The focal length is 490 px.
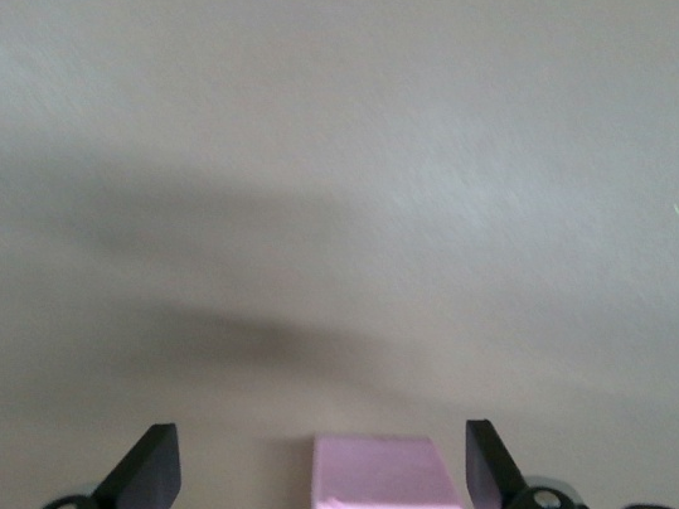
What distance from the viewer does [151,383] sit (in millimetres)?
255

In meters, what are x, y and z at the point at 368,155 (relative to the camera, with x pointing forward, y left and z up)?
(0.244, -0.015, 0.050)

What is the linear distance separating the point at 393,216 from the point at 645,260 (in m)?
0.139

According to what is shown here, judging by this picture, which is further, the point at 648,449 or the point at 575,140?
the point at 648,449

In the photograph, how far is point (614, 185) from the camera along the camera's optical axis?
0.819 feet

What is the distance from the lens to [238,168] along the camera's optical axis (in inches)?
9.54

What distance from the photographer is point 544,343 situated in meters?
0.259

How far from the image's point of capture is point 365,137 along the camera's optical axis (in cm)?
24.3

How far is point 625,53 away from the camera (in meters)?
0.241

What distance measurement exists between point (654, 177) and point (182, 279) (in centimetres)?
25.1

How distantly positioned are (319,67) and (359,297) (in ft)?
0.383

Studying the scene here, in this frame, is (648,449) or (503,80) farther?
(648,449)

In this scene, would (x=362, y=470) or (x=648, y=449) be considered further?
(x=648, y=449)

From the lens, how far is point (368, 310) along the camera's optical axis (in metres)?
0.254

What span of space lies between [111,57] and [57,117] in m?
0.039

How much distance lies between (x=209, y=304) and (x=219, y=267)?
2.0cm

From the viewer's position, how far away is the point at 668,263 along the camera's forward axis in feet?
0.839

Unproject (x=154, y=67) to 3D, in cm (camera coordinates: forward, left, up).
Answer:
(23.5, 8.9, 9.0)

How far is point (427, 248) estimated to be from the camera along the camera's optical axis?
9.87 inches

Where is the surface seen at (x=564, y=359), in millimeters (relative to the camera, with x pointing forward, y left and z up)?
(261, -123, -57)

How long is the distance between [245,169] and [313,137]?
0.122 ft
